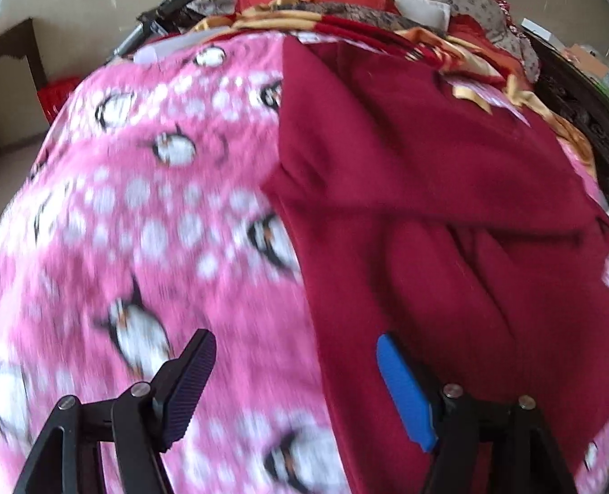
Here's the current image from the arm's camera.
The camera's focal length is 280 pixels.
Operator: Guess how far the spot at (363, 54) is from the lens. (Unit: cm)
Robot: 21.8 centimetres
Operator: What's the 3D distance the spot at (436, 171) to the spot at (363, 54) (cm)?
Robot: 13.9 centimetres
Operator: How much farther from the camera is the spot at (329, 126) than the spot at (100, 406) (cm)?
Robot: 12.5 centimetres
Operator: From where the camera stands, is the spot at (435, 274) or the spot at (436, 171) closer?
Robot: the spot at (435, 274)
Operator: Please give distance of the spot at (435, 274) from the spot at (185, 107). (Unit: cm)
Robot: 23.8 centimetres
